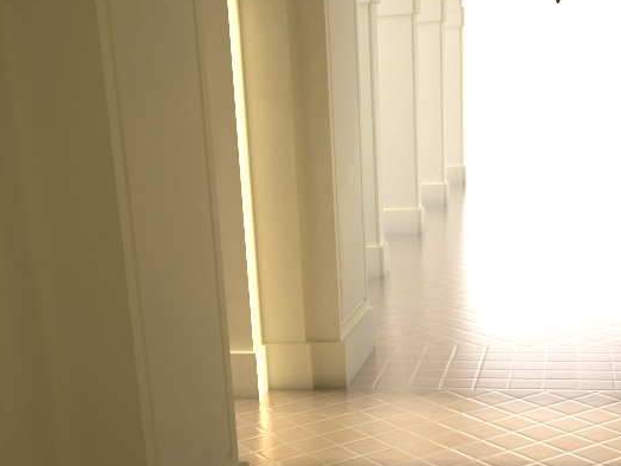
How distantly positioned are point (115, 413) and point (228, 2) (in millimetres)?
4671

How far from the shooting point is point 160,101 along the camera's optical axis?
17.7ft

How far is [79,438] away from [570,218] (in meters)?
15.1

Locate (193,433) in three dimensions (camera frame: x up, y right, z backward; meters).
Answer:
(-1.10, -0.65, -5.65)

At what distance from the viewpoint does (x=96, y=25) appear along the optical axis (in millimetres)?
4721

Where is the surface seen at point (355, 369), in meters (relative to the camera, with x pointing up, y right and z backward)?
(-1.29, 0.43, -9.80)

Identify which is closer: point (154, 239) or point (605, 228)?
point (154, 239)

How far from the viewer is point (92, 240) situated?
4.89 metres

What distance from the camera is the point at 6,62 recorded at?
189 inches

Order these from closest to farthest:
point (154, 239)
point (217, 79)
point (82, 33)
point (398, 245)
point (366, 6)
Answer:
point (82, 33) < point (154, 239) < point (217, 79) < point (366, 6) < point (398, 245)

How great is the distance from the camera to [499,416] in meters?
8.35

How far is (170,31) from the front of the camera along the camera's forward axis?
18.3ft

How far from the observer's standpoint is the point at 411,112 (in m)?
18.0

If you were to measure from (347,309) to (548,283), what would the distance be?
183 inches

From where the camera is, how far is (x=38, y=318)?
16.2 feet

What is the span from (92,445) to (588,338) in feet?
22.4

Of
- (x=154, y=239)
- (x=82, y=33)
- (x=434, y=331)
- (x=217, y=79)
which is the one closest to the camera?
(x=82, y=33)

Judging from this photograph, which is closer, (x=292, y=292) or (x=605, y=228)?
(x=292, y=292)

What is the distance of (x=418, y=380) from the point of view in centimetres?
952

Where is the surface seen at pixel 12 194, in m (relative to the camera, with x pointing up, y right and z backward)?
(0.17, -1.36, -4.78)

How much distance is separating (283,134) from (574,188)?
1537 centimetres

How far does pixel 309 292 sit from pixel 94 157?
188 inches
